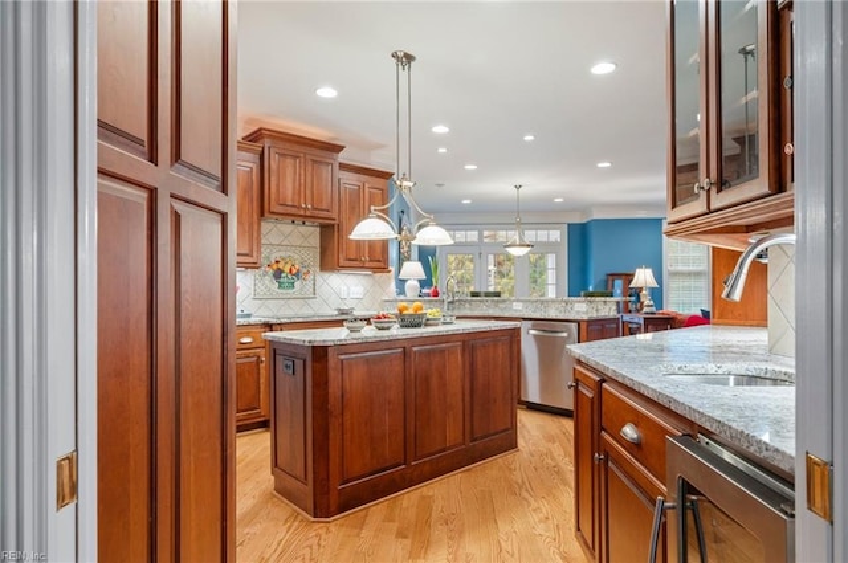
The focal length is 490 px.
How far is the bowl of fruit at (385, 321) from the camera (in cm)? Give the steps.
Edge pixels: (371, 321), (396, 321)
True size ≈ 15.7 cm
Size in the image = 396 - 371 = 25 px
Depth = focal length × true size / size in the image = 490 × 15.7 / 25 = 307.7 cm
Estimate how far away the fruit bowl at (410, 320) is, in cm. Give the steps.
Edge pixels: (397, 320), (426, 320)
True size ≈ 18.6 cm
Size in the image = 426 - 397 = 29 px
Depth = focal length × true size / size in the image = 490 × 18.6 / 29 = 314.3 cm
